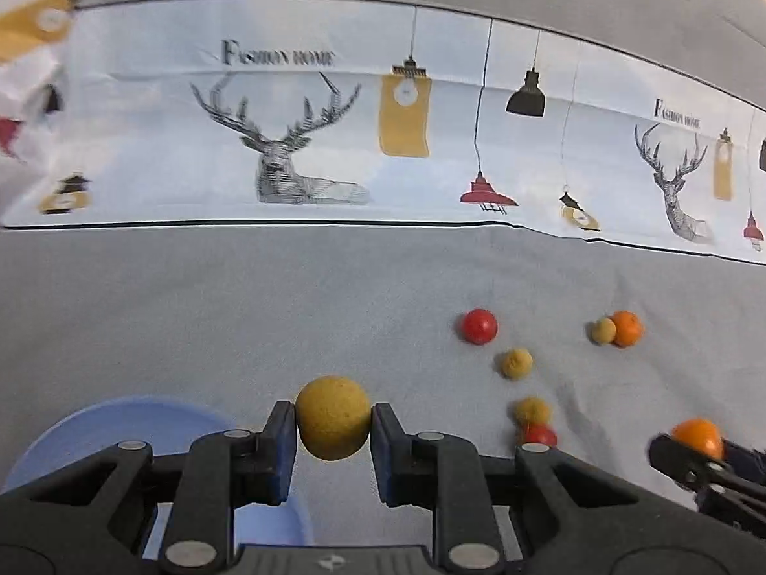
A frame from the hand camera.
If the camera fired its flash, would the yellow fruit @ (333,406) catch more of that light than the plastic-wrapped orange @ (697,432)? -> yes
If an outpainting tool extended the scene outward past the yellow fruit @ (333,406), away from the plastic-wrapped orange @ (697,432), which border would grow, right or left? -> left
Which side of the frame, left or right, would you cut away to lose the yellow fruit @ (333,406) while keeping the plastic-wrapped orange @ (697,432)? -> left
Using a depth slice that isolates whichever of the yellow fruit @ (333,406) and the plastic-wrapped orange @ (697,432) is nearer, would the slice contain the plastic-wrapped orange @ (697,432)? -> no
